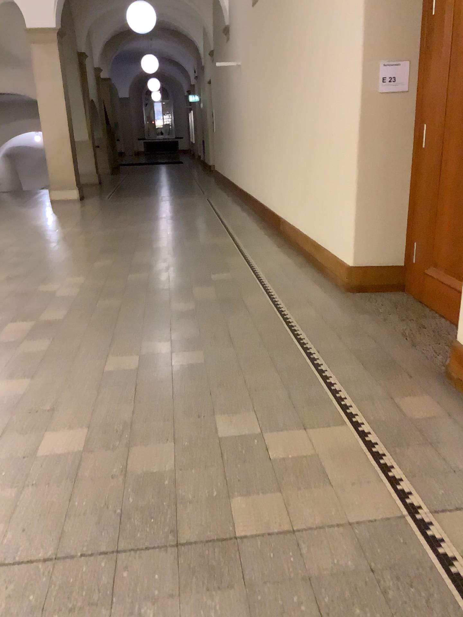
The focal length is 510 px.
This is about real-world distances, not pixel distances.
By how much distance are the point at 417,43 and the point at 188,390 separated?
2907mm

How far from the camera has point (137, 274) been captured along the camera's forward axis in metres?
4.93

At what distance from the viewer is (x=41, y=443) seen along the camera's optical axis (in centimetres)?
231

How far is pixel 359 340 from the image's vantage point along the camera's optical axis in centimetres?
332

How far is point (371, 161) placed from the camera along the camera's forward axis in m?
3.94

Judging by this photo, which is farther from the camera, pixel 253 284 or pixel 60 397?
pixel 253 284

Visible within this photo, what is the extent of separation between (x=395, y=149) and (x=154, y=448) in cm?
292

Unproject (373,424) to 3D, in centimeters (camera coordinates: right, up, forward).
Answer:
(66, -57, 238)

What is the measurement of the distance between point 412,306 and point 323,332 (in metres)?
0.87

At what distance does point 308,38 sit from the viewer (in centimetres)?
487

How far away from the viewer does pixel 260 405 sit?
2.60 m

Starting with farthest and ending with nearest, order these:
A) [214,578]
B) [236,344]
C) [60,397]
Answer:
[236,344], [60,397], [214,578]

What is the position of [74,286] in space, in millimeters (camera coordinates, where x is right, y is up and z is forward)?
(-1413, 135, 4660)

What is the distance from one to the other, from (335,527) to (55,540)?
96 cm

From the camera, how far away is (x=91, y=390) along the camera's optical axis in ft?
9.16

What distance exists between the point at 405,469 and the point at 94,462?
4.20 ft

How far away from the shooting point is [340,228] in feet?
14.3

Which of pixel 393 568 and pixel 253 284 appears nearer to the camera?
pixel 393 568

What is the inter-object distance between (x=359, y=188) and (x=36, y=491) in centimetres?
313

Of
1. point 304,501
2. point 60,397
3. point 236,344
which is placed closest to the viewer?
point 304,501

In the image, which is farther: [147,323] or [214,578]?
[147,323]

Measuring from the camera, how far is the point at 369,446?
2.22 meters

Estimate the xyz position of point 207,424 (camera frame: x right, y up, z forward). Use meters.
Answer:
(-0.11, -0.58, 2.44)
